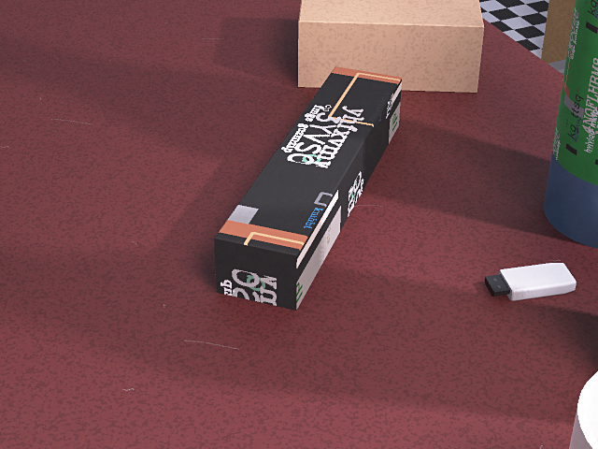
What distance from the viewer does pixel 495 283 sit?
0.607 metres

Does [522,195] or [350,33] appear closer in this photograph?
[522,195]

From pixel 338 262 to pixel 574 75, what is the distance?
160mm

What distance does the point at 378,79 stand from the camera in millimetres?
730

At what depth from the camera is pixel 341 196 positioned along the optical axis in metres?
0.641

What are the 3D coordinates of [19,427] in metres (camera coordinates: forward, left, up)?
(0.526, 0.128, -0.092)

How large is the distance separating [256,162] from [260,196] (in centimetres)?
10.1

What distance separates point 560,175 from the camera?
25.33 inches

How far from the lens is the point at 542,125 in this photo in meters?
0.757

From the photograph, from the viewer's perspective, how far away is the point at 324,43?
77.7 cm

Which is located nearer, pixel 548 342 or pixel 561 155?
pixel 548 342

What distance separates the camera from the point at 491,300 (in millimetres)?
605

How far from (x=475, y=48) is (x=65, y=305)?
336 mm

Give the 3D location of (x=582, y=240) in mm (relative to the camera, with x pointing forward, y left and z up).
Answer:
(647, -159, -9)

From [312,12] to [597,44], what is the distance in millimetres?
245

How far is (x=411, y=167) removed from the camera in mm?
713

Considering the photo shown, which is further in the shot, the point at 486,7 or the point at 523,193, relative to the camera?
the point at 486,7
